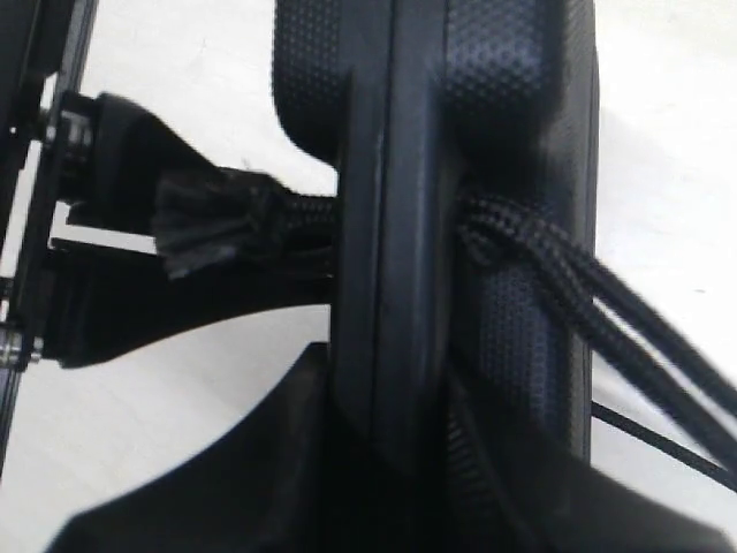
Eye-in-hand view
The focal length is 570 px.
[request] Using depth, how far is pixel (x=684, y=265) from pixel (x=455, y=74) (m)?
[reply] Approximately 0.215 m.
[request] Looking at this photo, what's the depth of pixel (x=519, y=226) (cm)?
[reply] Approximately 10.7 cm.
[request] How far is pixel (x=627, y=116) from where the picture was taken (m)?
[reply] Approximately 0.271 m.
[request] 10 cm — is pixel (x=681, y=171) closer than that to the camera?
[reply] No.
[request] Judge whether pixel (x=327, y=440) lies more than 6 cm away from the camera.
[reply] Yes.
